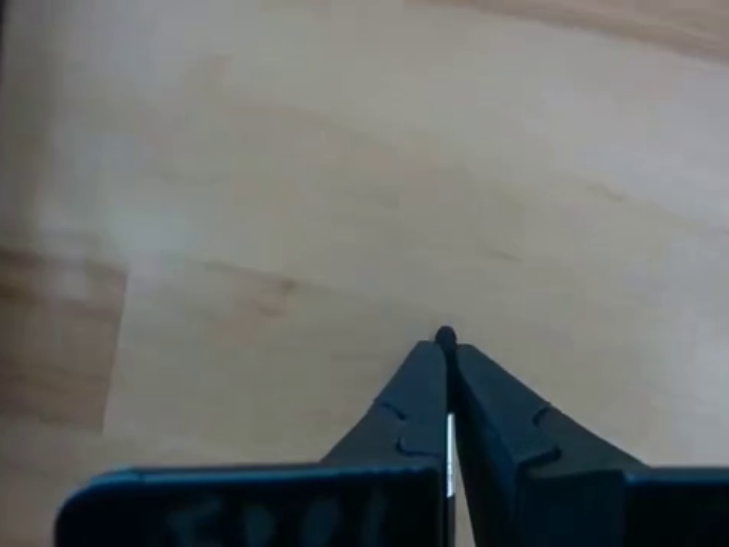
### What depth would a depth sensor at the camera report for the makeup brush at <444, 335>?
10.6 cm

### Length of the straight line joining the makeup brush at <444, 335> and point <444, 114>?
4.7 cm

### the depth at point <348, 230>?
10.7 cm

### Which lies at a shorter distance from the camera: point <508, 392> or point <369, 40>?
Point <508, 392>

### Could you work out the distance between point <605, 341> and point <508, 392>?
4.0 cm

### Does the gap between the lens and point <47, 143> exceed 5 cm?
Yes

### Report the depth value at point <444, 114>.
10.3 cm

